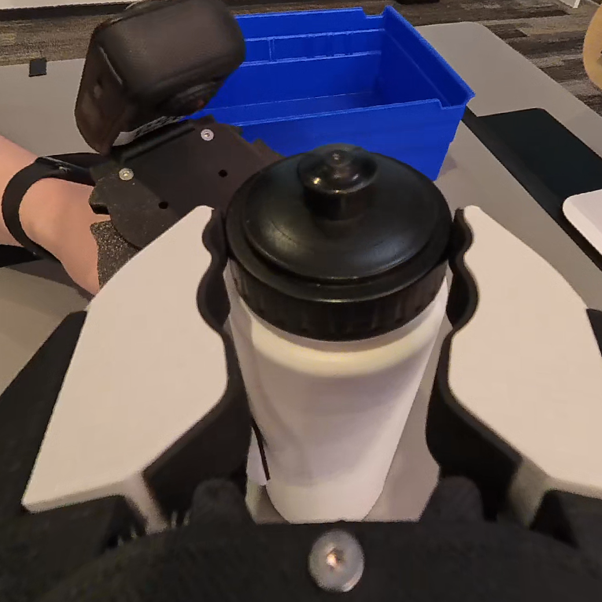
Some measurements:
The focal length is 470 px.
**Question:** Which is the more faraway one, pixel (287,470) or pixel (568,348)?
**Answer:** pixel (287,470)

**Question:** In this picture, how far from the camera is pixel (14,554)? In centimetres, please. No need to be exact. Write numbers in words.
**Answer:** six centimetres

**Question:** Is the gap between the camera and pixel (490,425) smaller than 10 centimetres?
**Answer:** yep

**Question:** From the camera's point of view, which is nearer: pixel (283,398) or pixel (80,498)?
**Answer:** pixel (80,498)

**Question:** What's the camera depth reading for pixel (313,229)? In centimetres, please. No need to be exact. Write numbers in words.
**Answer:** twelve centimetres

